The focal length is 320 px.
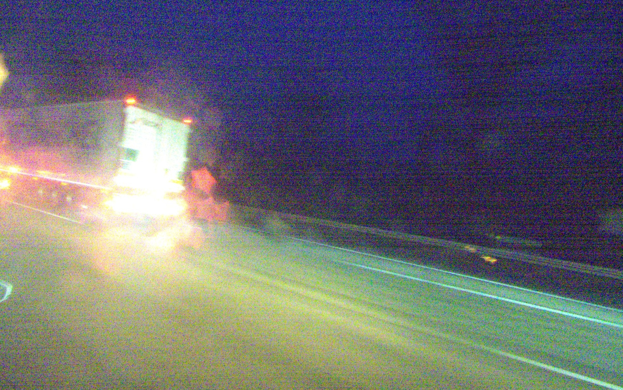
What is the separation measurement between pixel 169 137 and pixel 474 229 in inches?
713

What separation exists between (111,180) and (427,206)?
69.2 feet

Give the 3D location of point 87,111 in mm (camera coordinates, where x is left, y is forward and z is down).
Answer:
(8268, 11764, -3246)

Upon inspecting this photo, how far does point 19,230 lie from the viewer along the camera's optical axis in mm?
7435

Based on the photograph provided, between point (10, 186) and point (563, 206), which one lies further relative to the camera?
point (563, 206)

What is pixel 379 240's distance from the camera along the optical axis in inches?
680

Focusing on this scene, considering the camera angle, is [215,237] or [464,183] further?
[464,183]

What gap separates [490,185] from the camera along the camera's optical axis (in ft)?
64.0

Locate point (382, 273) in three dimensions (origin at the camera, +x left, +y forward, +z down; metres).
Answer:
(-1.86, 8.55, 1.78)

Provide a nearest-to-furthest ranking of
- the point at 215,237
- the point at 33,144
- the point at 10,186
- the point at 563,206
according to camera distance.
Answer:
the point at 215,237
the point at 33,144
the point at 10,186
the point at 563,206

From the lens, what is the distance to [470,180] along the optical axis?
67.1 feet

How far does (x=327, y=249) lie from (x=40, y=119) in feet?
44.1

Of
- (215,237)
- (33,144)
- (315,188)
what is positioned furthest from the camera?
(315,188)

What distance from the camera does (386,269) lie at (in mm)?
8726

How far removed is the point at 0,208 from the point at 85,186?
2.39 m

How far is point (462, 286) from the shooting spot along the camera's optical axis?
25.9 ft

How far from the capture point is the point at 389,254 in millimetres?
11661

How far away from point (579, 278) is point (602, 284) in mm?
631

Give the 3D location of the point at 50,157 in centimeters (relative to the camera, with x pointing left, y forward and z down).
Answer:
(1065, 1300, -180)

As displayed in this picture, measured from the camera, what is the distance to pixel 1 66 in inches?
1539

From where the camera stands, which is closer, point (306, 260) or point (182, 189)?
point (306, 260)

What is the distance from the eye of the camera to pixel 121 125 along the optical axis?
34.3ft

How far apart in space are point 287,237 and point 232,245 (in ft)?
16.6
